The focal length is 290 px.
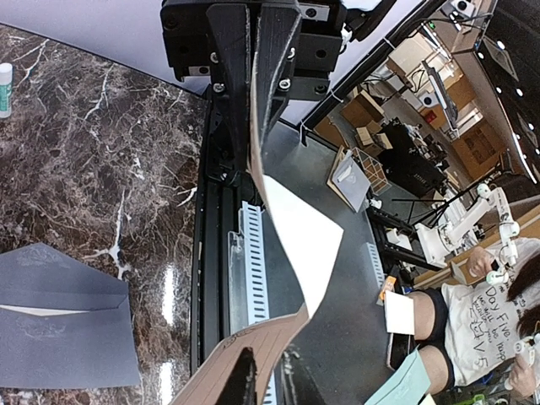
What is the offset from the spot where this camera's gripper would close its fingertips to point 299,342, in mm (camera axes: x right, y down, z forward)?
(55, 167, 334)

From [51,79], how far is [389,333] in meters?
0.865

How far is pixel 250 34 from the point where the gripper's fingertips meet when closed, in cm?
13.4

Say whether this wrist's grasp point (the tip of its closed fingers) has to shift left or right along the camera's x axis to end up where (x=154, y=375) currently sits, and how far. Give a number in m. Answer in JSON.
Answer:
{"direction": "left", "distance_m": 0.129}

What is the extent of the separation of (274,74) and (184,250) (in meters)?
0.337

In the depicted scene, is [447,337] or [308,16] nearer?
[308,16]

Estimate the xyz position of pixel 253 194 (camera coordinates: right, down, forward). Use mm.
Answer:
(-18, -18, 555)

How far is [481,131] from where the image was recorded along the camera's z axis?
4.260 meters

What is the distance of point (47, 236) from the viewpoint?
0.290 meters

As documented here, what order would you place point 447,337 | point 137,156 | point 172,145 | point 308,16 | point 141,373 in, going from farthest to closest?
point 447,337 → point 172,145 → point 137,156 → point 141,373 → point 308,16

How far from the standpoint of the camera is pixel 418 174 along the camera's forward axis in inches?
130.97

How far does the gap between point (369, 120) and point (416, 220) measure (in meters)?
1.386

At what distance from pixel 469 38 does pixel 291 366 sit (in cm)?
68.2

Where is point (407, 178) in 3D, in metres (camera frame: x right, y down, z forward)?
(1.831, -0.323, 3.367)

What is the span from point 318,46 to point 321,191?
569 millimetres

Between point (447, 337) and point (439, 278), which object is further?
point (439, 278)

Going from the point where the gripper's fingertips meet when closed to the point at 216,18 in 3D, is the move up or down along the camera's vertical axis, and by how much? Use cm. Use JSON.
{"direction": "up", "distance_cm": 14.0}

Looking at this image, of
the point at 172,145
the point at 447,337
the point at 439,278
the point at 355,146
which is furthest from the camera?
the point at 355,146

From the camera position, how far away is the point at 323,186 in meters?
0.723

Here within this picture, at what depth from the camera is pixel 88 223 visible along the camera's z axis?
33.5 centimetres

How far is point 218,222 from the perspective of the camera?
471 mm

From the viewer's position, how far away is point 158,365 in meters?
0.293

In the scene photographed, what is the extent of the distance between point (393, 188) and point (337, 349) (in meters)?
3.171

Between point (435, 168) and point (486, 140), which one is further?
point (486, 140)

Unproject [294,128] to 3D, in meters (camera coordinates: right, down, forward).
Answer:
(0.091, -0.215, 0.809)

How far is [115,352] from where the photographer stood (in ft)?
0.882

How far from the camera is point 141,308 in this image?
0.321 m
